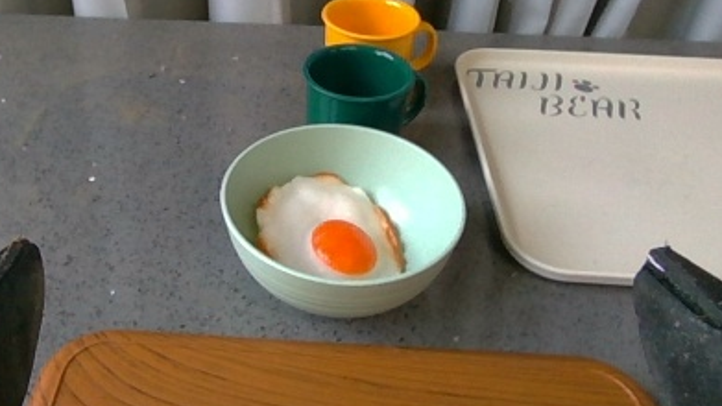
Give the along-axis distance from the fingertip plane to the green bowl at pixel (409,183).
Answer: 11.1 inches.
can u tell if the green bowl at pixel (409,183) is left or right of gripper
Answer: Right.
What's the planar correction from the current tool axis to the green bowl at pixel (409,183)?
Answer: Right: 3.0 inches; down: 7.4 inches.
